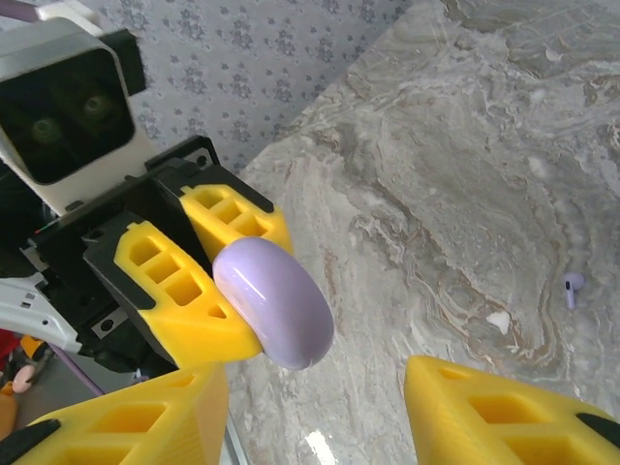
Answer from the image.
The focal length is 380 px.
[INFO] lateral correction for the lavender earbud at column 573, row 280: 9.0 in to the right
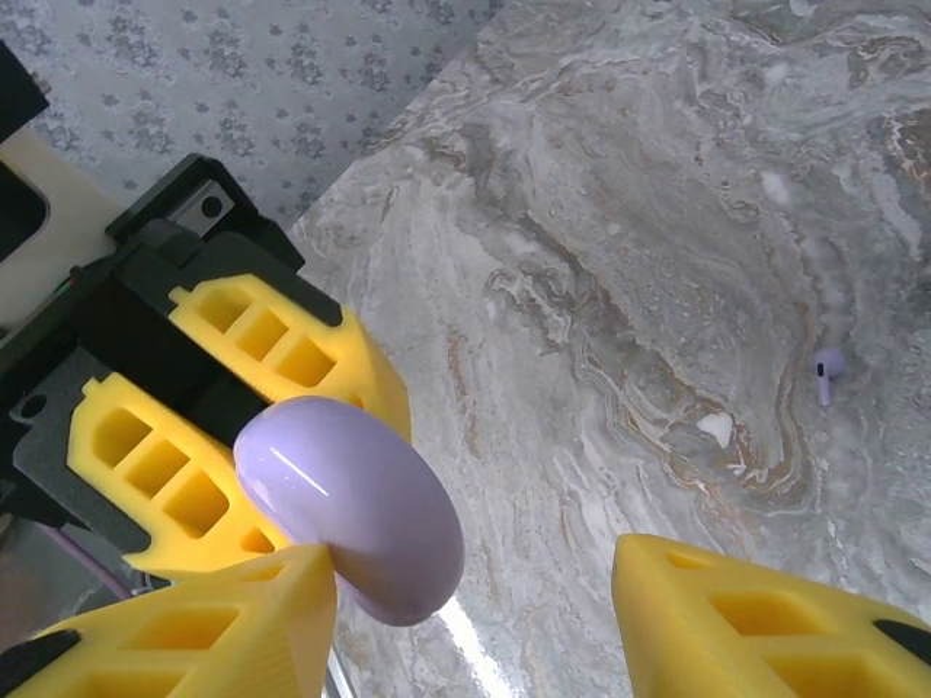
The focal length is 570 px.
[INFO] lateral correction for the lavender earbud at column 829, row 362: 8.0 in to the right
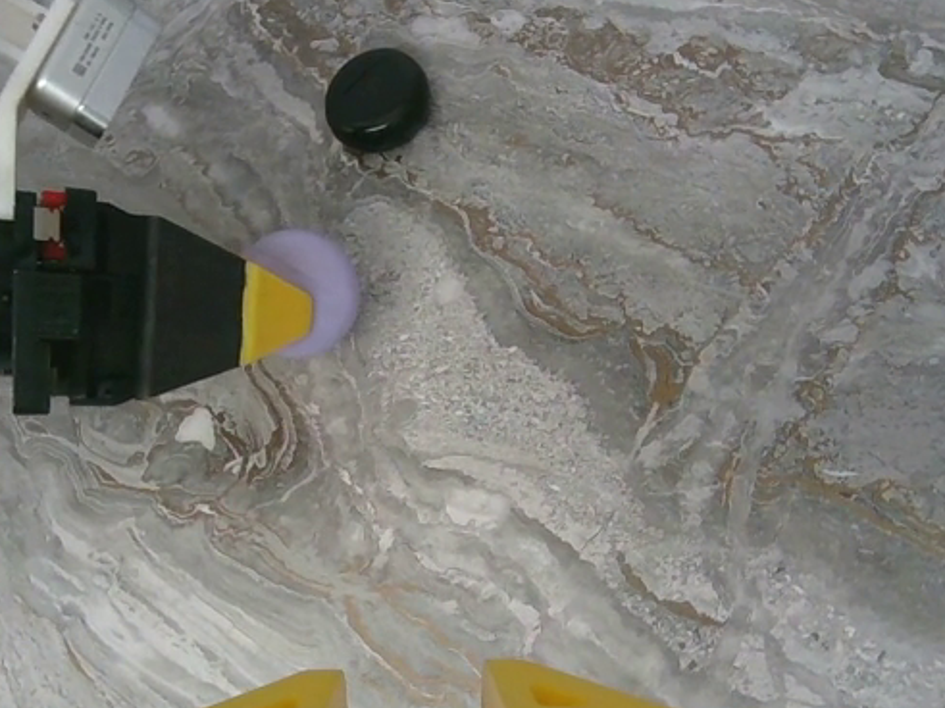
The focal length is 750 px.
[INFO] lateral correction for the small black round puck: 0.6 in to the left
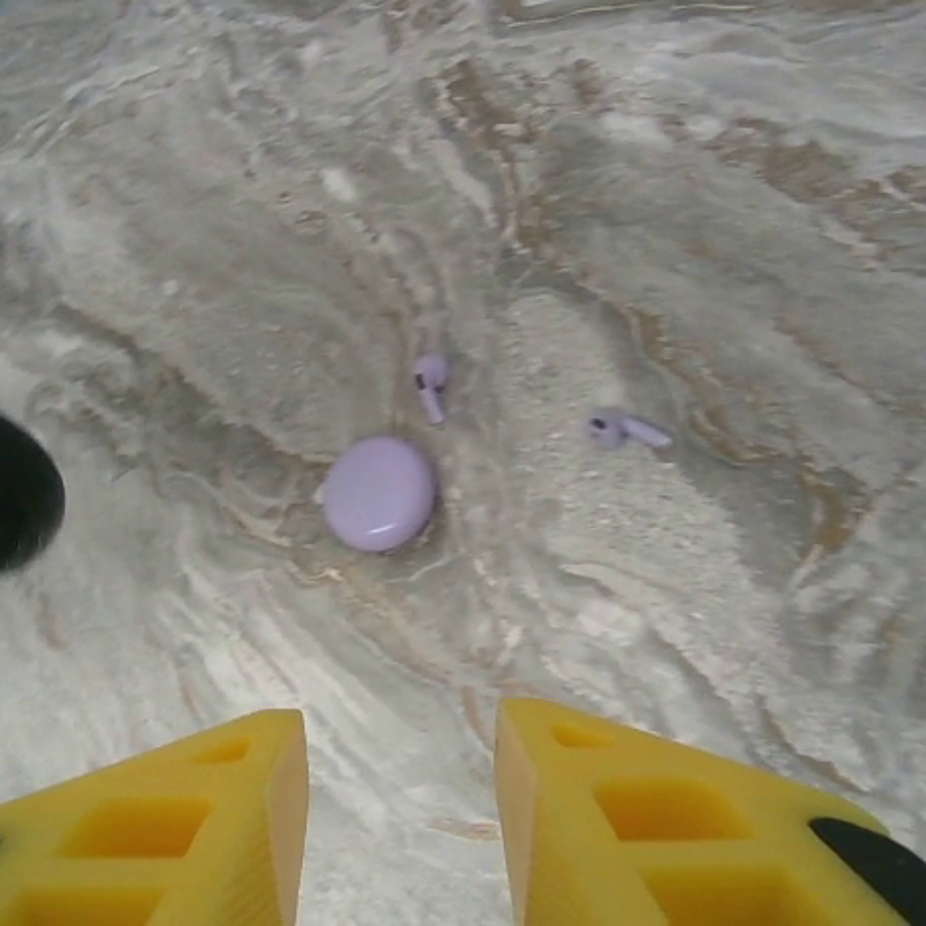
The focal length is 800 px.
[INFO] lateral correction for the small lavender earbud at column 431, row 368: 0.6 in to the right
